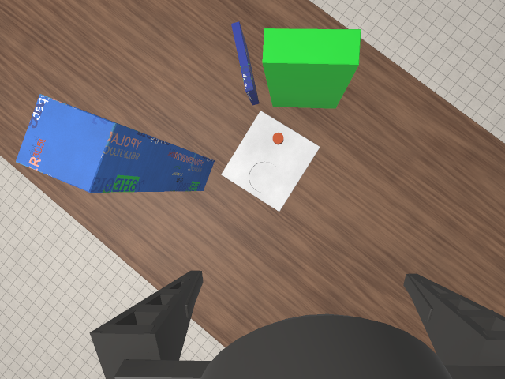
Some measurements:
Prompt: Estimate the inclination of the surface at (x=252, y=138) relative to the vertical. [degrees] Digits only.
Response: 90

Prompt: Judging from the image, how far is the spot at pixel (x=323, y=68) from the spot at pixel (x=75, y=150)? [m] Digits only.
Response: 0.253

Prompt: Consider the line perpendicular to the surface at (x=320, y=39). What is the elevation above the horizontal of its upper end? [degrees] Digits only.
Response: 90

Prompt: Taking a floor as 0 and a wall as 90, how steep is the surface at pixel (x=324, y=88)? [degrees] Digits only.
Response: 90

